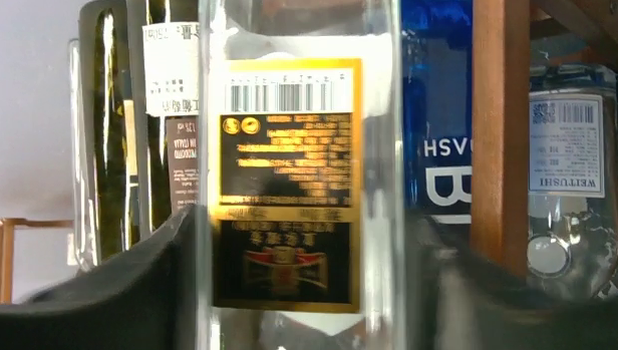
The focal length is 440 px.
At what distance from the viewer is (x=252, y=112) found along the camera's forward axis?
0.12 meters

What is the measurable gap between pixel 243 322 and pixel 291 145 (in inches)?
1.95

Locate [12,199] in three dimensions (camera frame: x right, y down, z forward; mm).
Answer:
(-479, 39, 730)

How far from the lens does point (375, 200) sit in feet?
0.38

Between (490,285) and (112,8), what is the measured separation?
0.29 metres

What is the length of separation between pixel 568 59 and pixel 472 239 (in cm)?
21.6

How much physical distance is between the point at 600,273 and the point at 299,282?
0.29 m

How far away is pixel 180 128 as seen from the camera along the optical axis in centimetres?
21.5

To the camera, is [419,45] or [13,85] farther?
[13,85]

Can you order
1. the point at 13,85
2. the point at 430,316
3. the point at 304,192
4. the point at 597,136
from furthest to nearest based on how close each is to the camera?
1. the point at 13,85
2. the point at 597,136
3. the point at 304,192
4. the point at 430,316

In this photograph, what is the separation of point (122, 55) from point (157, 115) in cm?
9.6

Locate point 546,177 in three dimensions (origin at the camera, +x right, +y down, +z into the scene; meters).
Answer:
(0.157, 0.001, 0.278)

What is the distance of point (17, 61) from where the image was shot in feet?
1.74

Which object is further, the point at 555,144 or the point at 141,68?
the point at 555,144

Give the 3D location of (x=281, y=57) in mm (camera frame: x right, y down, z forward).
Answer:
(-8, -33, 123)

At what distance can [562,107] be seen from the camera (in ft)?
0.91

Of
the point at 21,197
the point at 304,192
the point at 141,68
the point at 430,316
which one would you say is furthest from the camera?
the point at 21,197

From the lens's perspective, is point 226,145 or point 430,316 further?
point 226,145

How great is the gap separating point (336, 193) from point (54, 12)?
20.17 inches

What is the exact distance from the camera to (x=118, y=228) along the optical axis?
0.965 ft

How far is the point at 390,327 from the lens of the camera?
0.12 meters

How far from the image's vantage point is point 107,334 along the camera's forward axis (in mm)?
64

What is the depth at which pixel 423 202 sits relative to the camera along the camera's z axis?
228mm
